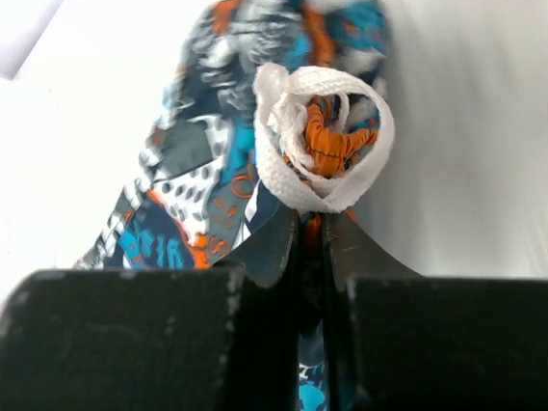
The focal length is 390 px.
Operator: I need the distance between the fingertips and the white drawstring at (283, 93). In metres, please.
Robot: Estimated at 0.05 m.
